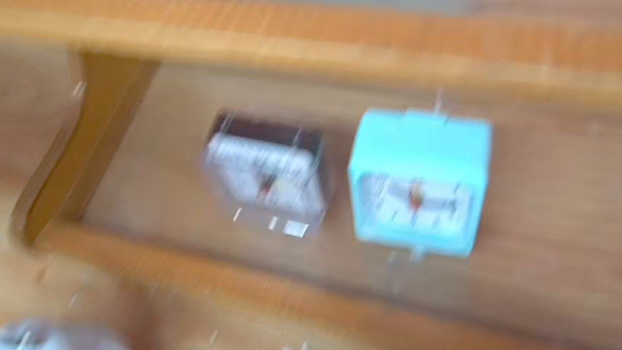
Input: From the camera's view, which way should the tiny teal square clock @ (421, 156) be slid if it is meant to get closer to the small clock @ (264, 159) sideways: right or left?
Output: left
Input: Splitting the photo down the middle, which half would be wrong to throw away if the tiny teal square clock @ (421, 156) is needed, right or left?
Output: right
